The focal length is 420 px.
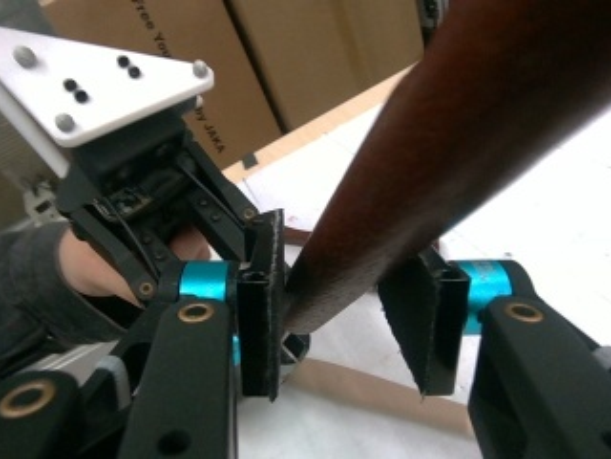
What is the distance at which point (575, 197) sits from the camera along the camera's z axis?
323 millimetres

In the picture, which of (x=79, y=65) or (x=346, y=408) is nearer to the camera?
(x=79, y=65)

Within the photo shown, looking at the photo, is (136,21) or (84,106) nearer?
(84,106)

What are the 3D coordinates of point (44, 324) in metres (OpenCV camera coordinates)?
(-0.188, 0.068, 0.291)

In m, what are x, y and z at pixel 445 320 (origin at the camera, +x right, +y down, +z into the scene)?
(0.027, 0.017, 0.080)

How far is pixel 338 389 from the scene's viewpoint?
0.257 metres

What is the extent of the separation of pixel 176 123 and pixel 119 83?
0.096 feet

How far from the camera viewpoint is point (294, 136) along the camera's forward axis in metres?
0.605

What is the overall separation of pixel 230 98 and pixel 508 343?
1.922 m

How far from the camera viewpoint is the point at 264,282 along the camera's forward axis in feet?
0.259

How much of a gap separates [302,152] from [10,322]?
14.38 inches

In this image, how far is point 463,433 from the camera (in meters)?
0.230

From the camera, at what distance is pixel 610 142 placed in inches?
13.86

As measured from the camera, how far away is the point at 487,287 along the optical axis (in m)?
0.081

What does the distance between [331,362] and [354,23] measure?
5.948 ft

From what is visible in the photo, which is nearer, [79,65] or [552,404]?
[552,404]

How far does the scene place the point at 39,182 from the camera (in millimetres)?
2346
